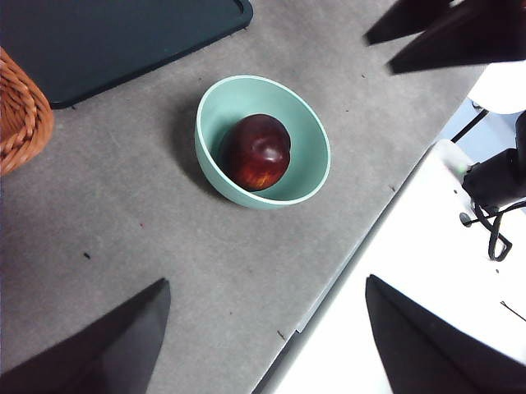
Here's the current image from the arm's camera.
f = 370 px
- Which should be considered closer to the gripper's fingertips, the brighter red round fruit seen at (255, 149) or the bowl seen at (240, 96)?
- The brighter red round fruit.
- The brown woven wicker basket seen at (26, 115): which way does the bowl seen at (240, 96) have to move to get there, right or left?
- Left.
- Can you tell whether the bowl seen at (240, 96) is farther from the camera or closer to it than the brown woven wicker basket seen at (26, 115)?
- Farther.
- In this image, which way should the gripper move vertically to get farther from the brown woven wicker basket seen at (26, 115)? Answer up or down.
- Down.
